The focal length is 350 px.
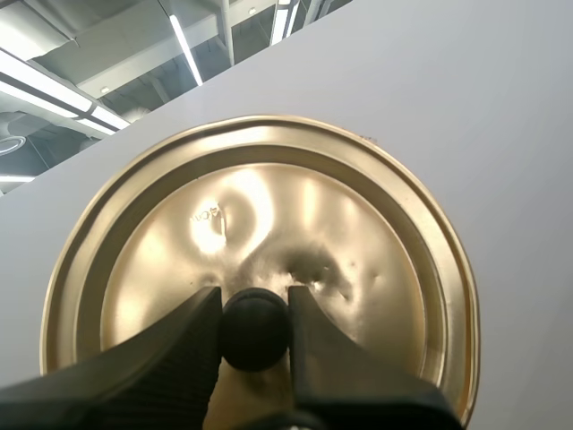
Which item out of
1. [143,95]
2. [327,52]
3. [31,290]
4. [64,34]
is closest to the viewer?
[31,290]

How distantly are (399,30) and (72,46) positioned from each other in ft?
5.621

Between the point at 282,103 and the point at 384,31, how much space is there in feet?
0.516

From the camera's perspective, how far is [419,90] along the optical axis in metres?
0.421

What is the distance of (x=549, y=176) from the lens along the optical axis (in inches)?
16.87

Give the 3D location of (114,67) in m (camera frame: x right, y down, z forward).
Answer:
(-0.856, -0.702, 1.651)

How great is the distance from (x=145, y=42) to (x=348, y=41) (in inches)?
61.48

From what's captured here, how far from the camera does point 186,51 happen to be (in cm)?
175.0

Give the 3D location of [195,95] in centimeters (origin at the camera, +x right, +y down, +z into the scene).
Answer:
(-10.9, -13.4, 39.0)

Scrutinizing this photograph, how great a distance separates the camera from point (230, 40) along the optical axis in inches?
71.48

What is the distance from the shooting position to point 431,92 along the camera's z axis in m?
0.422

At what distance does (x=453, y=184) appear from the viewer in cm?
41.7

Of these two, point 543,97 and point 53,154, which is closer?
point 543,97

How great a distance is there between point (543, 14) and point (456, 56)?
129 millimetres

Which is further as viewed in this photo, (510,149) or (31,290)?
(510,149)

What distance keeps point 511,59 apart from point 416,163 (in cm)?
18.5

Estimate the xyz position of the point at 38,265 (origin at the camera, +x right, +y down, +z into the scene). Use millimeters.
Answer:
(-258, 52, 349)

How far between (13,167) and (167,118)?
5.795 ft

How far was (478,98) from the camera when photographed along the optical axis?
0.427m

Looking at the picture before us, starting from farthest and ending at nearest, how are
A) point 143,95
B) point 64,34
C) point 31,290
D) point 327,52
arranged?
point 143,95 → point 64,34 → point 327,52 → point 31,290

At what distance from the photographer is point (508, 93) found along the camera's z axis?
430mm

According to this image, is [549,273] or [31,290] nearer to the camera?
[31,290]

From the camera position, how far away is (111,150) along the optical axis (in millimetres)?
376
